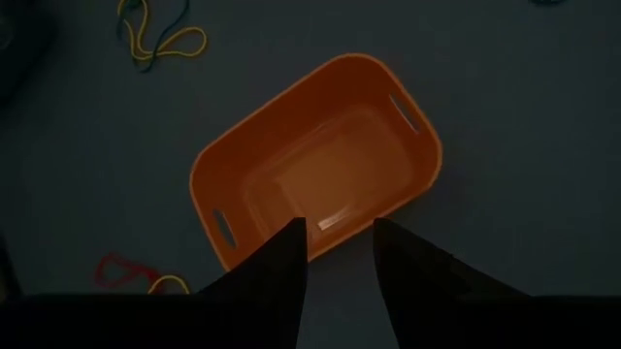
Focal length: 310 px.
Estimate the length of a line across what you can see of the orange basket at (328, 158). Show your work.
Physical size ≈ 15.8 cm
Edge pixels: (205, 231), (414, 103)
Size in pixels = √((414 - 205)² + (231 - 103)²) = 245 px
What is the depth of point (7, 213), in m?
0.346
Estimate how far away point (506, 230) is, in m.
0.215
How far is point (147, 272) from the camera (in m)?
0.285
